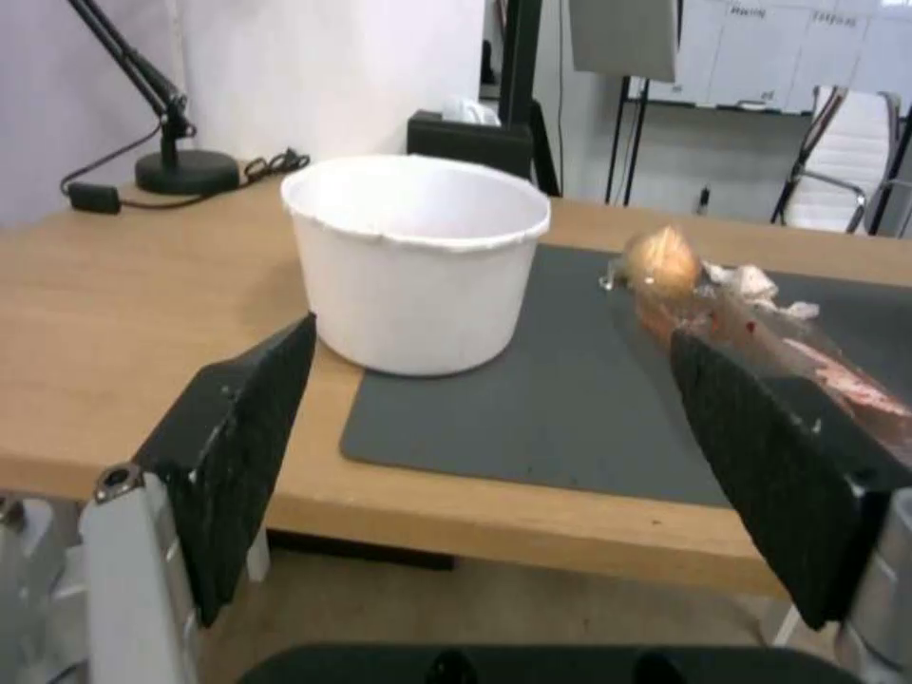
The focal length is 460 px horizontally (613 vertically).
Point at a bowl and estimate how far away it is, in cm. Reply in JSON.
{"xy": [418, 262], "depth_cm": 32.7}
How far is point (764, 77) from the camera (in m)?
2.557
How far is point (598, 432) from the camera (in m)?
0.337
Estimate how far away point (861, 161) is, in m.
2.216
